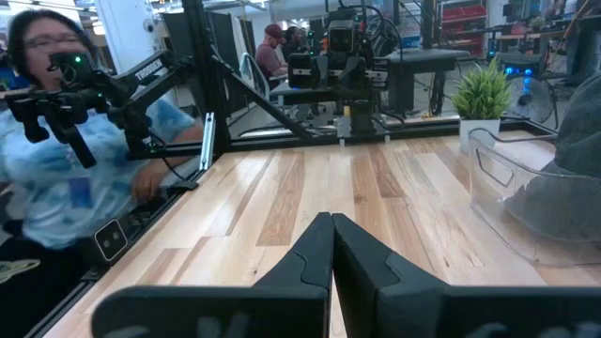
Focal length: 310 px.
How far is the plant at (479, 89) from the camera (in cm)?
58.3
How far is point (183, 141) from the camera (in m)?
0.868
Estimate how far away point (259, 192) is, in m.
0.556
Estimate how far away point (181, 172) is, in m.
0.695
